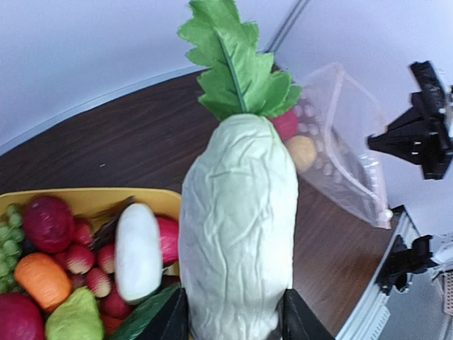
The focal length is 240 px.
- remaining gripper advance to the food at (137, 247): 13.6 cm.
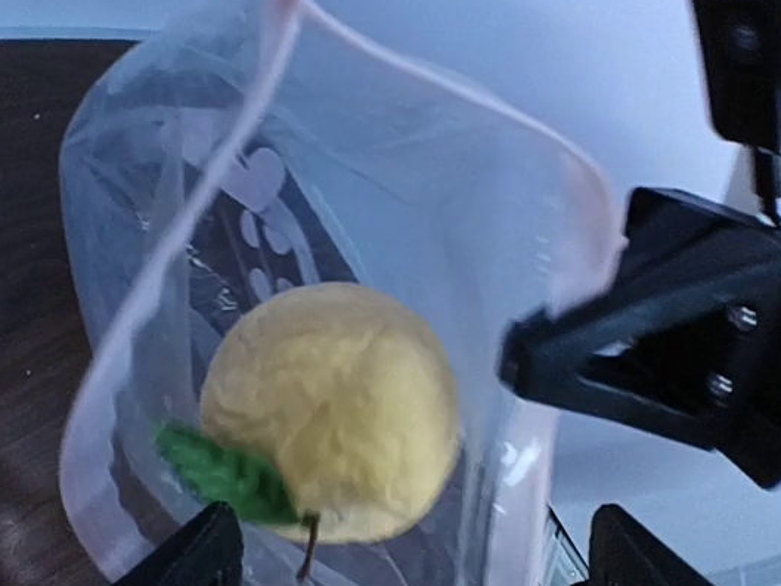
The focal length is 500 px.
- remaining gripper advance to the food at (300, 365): 2.7 cm.
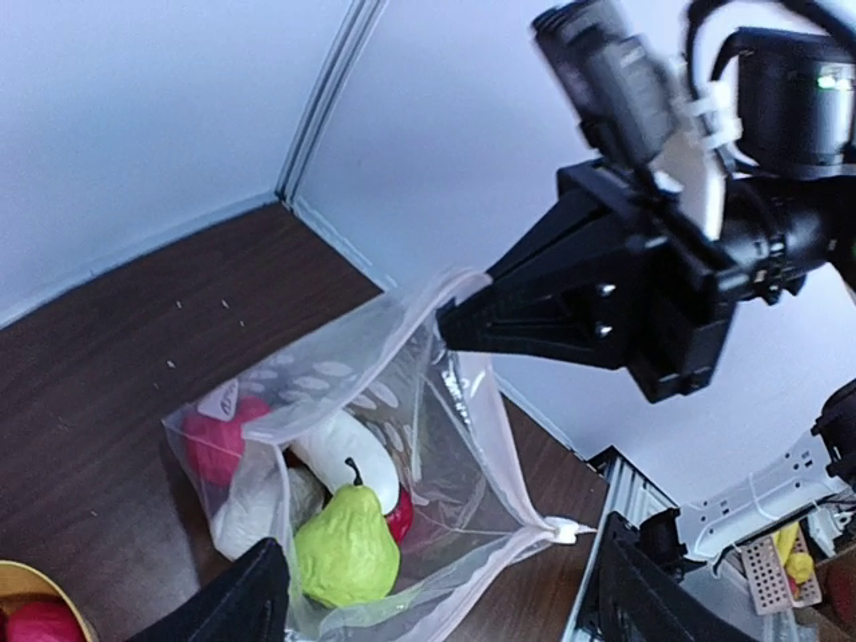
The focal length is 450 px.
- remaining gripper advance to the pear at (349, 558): 10.1 cm.
